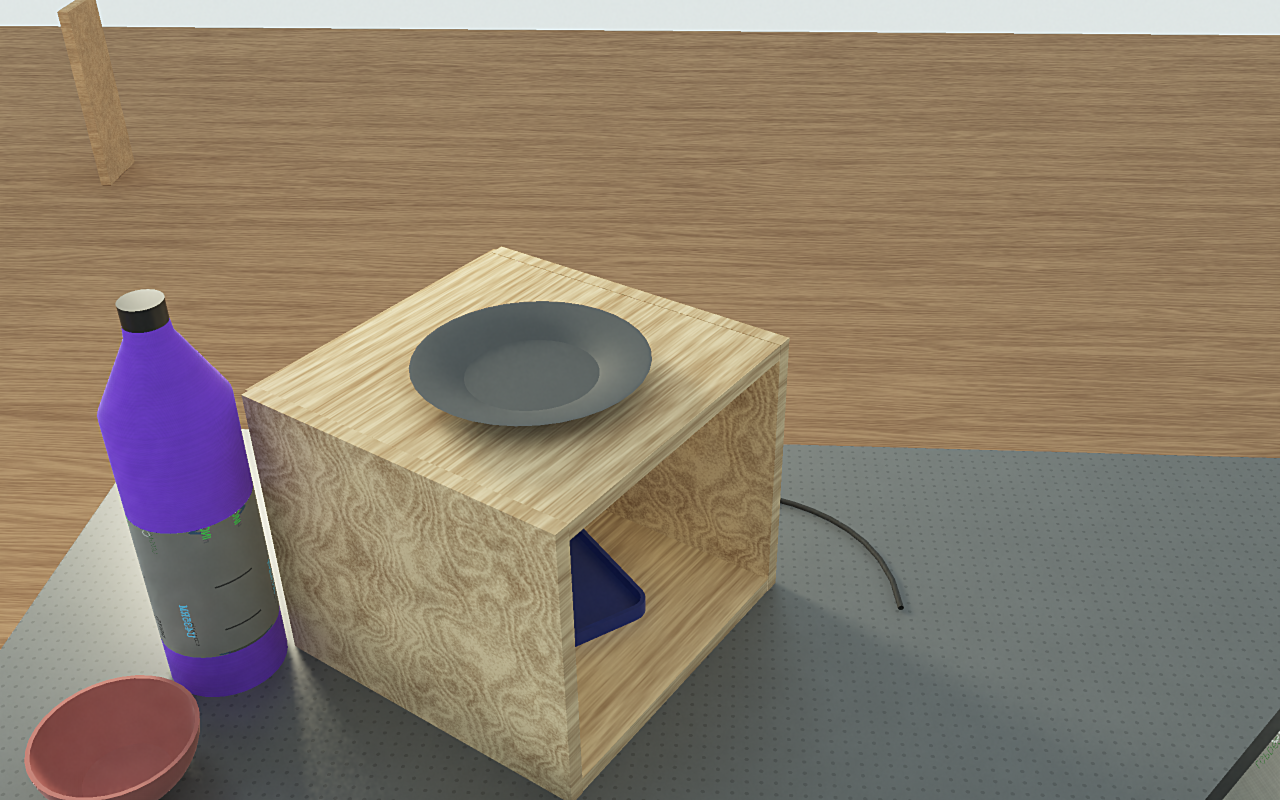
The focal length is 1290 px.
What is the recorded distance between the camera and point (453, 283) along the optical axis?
101.5cm

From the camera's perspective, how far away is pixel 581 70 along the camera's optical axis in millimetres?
4864

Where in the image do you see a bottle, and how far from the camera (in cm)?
[190,505], 86.9 cm

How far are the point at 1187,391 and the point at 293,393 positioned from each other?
2523 mm

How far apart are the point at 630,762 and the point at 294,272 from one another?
280.8 centimetres

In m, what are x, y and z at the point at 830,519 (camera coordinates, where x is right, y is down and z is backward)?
(0.166, 0.104, -1.124)

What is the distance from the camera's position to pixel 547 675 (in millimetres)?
819

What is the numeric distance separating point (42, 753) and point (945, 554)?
2.311ft

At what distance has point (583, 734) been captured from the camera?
90.9cm

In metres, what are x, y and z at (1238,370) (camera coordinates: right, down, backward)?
(1.390, -0.069, -2.999)

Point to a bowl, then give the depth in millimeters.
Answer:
[115,741], 915 millimeters

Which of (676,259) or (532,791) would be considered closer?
(532,791)

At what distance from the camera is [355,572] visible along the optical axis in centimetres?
90.0

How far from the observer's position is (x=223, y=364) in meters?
3.083

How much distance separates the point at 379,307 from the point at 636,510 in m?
2.333

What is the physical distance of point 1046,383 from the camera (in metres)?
2.963

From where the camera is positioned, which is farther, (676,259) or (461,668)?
(676,259)

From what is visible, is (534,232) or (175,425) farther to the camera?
(534,232)

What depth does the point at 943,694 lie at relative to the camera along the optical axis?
3.128 ft
